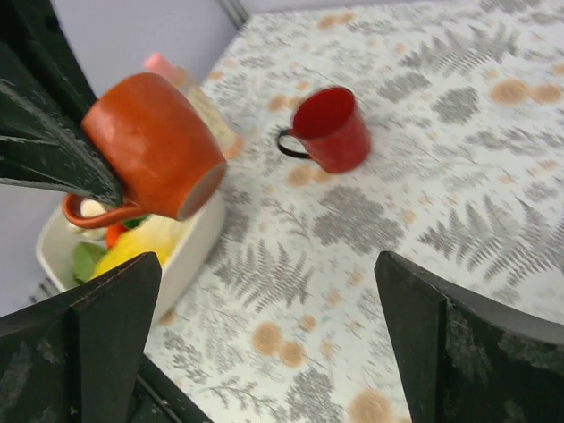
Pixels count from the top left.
> Is it the small red mug near x=335, y=146 or the orange mug near x=143, y=125 that is closer to the gripper's fingertips?
The orange mug.
> If the black handle stays put, does the orange mug near x=143, y=125 need a nudge closer to the camera or farther from the camera to meet it?
Farther.
> Given that the orange mug near x=143, y=125 won't move, must the black handle go left or right to reach it?
Left.
